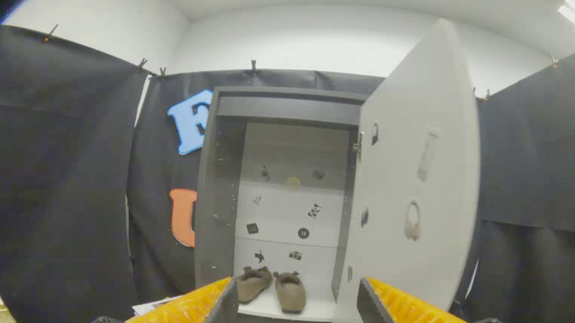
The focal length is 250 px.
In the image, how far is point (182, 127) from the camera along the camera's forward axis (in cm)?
111.6

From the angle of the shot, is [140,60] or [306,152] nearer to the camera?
[306,152]

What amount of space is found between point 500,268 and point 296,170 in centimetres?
103.5

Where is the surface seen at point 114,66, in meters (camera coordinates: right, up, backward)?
(-0.846, 0.576, -0.907)

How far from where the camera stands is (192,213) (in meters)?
1.001

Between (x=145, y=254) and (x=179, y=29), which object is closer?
(x=145, y=254)

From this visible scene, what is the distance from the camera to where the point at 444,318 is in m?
0.073

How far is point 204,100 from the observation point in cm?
113.0

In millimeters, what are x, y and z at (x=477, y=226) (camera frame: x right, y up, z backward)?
(938, -329, -918)

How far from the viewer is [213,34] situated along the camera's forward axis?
161.1 cm

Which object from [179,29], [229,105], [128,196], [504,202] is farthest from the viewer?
[179,29]

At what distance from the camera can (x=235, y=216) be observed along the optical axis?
0.784 metres

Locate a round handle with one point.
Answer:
[412, 219]

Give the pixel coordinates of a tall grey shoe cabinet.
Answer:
(218, 176)

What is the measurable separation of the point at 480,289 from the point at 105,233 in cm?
181.2

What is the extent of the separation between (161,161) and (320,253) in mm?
859

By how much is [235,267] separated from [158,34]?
1952 millimetres

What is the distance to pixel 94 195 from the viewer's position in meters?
0.842

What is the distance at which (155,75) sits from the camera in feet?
3.883
